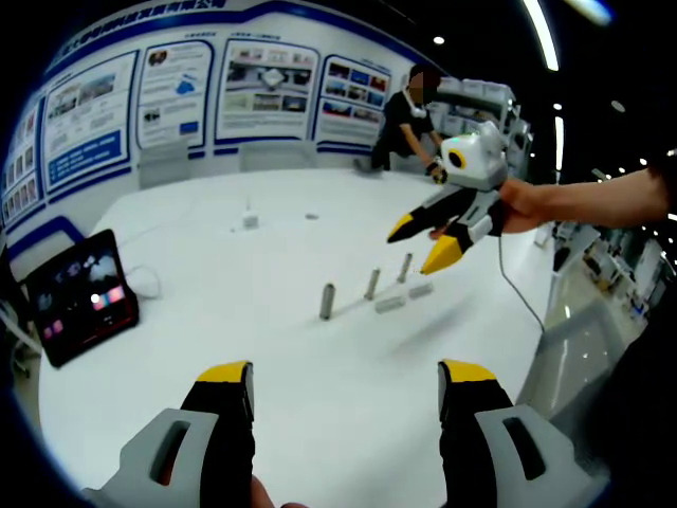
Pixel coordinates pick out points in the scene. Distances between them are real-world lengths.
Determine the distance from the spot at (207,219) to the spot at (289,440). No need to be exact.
I'd say 0.53 metres.
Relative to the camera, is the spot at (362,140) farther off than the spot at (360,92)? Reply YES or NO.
YES.
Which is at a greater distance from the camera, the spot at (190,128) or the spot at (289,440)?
The spot at (190,128), by depth.
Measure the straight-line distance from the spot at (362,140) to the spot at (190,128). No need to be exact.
About 1.94 metres.
